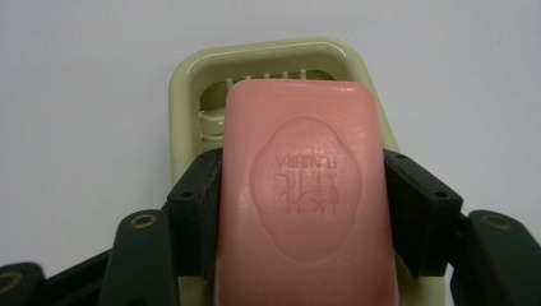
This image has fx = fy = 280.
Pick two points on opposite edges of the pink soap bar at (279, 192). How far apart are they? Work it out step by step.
Real span ≈ 4.8 cm
Opposite edges: (222, 192), (385, 192)
Span in the image = 385 − 222 = 163 px
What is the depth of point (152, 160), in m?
0.134
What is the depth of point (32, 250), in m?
0.118
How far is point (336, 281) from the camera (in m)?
0.073
